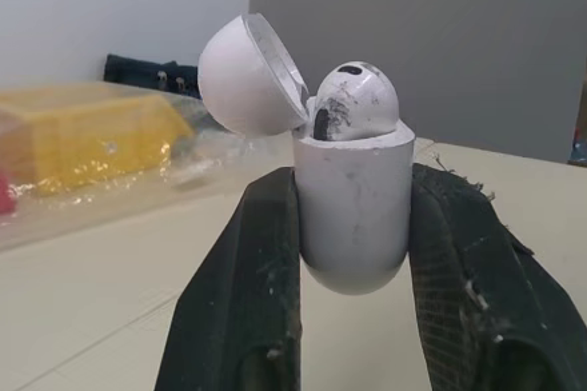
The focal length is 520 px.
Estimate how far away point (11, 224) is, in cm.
38.4
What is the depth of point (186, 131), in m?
0.561
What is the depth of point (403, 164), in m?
0.082
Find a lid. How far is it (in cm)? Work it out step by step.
Location: (251, 82)
Endpoints: (222, 28), (275, 134)
Size in the image = √((275 − 222)² + (134 − 28)²) = 119 px
Real size ≈ 1.9 cm
Distance from the camera = focal length × real size / size in the image = 520 × 1.9 / 119 = 8.3 cm
